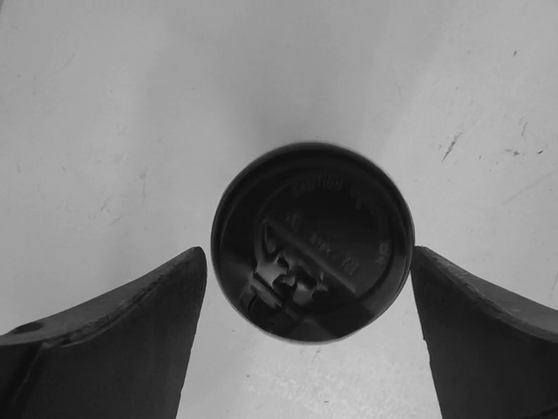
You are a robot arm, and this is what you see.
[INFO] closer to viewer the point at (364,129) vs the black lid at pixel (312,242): black lid at pixel (312,242)
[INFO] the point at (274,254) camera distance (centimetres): 15.7
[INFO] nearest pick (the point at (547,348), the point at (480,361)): point at (547,348)
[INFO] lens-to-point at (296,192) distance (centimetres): 15.4
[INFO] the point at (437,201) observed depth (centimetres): 26.8
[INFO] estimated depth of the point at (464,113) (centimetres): 25.8
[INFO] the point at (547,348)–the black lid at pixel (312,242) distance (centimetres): 10.2
